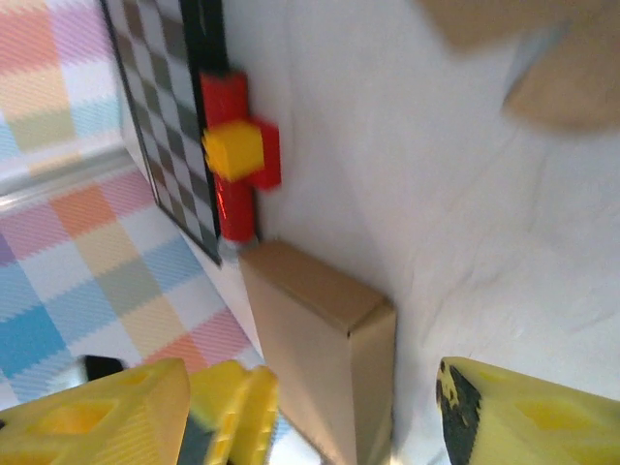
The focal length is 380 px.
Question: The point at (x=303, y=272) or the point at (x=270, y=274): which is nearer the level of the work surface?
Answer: The point at (x=303, y=272)

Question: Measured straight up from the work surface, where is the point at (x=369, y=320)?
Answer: About 2.9 centimetres

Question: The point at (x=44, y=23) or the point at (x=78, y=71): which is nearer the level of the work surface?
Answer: The point at (x=78, y=71)

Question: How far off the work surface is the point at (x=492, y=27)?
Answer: About 0.0 centimetres

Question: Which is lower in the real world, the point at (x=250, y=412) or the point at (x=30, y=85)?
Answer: The point at (x=30, y=85)

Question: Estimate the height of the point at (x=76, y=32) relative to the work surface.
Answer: About 5.1 centimetres

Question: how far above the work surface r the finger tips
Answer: About 16.9 centimetres

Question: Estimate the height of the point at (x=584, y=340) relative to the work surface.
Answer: About 0.0 centimetres

